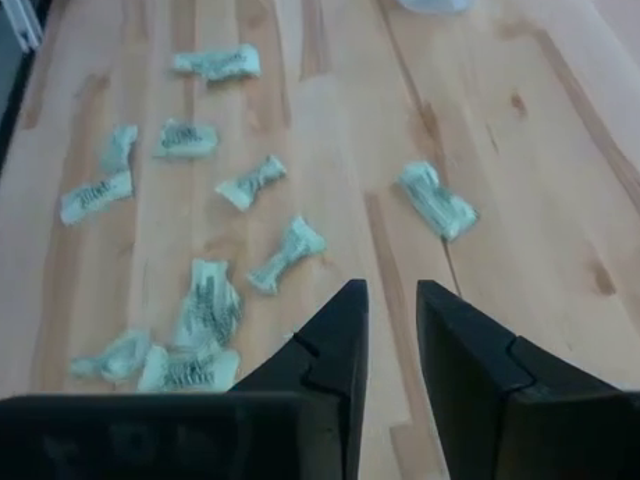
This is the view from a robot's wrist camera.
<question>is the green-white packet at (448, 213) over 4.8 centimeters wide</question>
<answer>no</answer>
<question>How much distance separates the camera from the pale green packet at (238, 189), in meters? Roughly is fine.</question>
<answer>~0.33 meters</answer>
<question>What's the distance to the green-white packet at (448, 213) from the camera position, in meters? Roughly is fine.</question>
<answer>~0.30 meters</answer>
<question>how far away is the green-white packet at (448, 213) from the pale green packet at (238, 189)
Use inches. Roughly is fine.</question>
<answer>~6 inches</answer>
